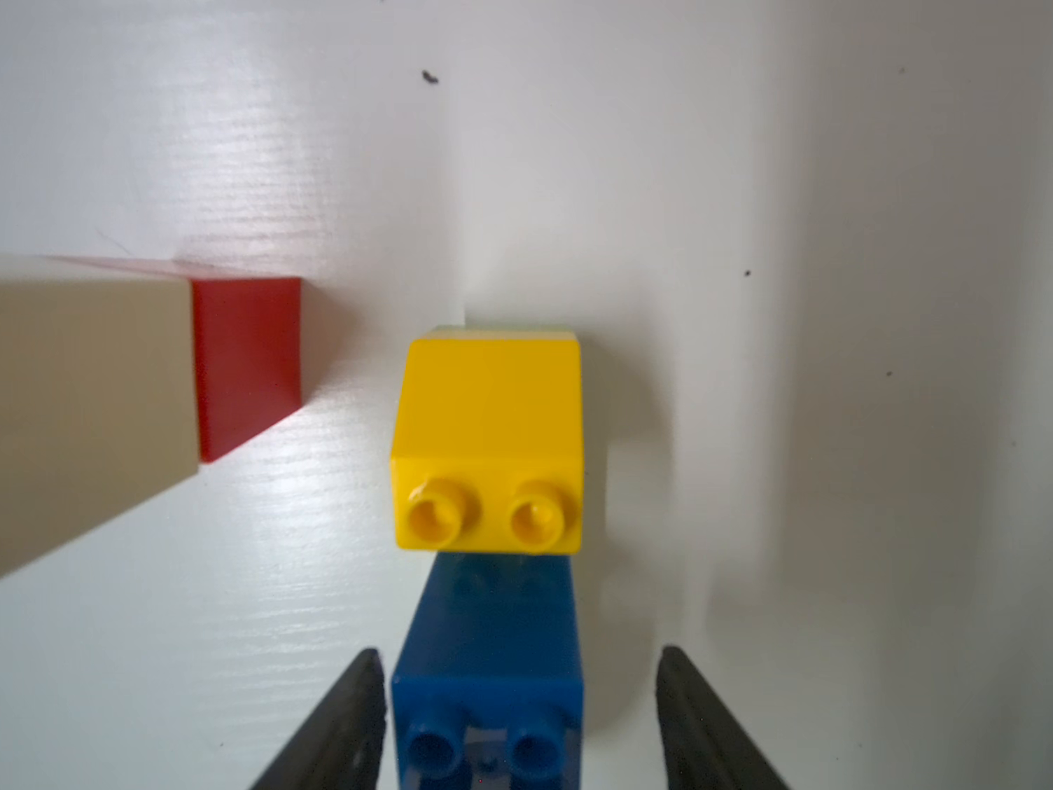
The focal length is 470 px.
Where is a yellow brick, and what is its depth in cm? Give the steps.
Location: (489, 442)
Edges: (394, 438), (582, 443)
Span in the image = sqrt((582 - 394)^2 + (443 - 438)^2) = 188 px
Real span: about 3.2 cm
Distance from the camera = focal length * real span / span in the image = 470 * 3.2 / 188 = 8.0 cm
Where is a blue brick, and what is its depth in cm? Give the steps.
Location: (489, 687)
Edges: (392, 696), (582, 696)
Span in the image = 582 - 392 = 190 px
Real span: about 2.9 cm
Distance from the camera = focal length * real span / span in the image = 470 * 2.9 / 190 = 7.2 cm
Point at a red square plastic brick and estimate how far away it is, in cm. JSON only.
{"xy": [246, 313], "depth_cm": 9.2}
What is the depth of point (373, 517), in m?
0.130
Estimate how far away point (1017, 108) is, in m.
0.107
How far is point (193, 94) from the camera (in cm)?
10.2
